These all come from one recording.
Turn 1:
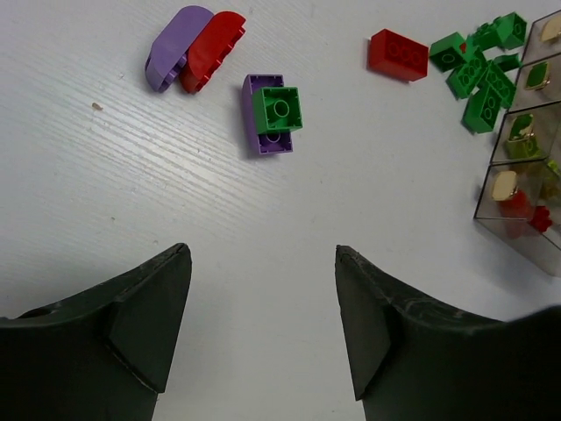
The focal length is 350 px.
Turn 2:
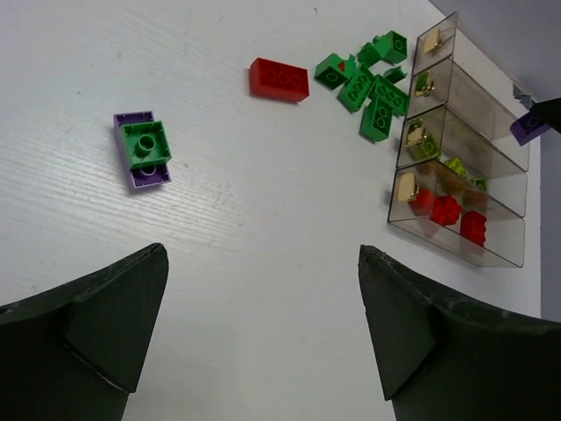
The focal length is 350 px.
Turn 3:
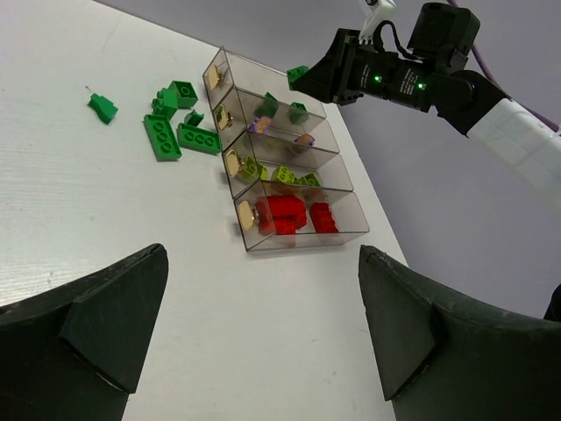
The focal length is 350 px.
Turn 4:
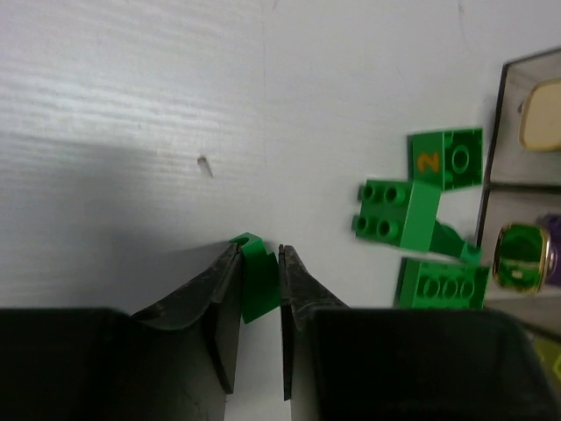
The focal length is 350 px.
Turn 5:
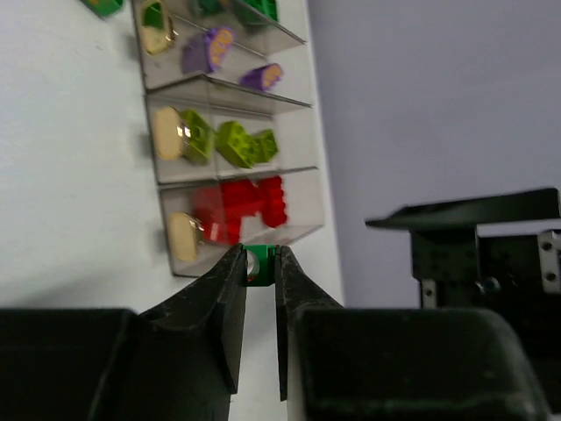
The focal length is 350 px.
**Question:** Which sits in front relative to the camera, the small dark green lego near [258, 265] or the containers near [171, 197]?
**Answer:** the small dark green lego

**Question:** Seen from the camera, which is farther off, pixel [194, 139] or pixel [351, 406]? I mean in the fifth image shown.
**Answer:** pixel [194, 139]

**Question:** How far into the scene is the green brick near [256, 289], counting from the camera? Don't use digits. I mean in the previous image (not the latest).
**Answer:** six inches

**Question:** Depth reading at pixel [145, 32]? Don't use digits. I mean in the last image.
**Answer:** ten inches

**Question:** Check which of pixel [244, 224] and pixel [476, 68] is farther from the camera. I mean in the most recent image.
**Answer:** pixel [476, 68]

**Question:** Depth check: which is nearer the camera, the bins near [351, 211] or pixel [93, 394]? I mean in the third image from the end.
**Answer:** pixel [93, 394]

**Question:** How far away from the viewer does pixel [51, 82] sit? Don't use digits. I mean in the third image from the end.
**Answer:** sixteen inches

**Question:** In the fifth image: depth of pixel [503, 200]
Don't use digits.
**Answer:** nine inches

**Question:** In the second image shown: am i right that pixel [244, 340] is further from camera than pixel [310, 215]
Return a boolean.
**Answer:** false

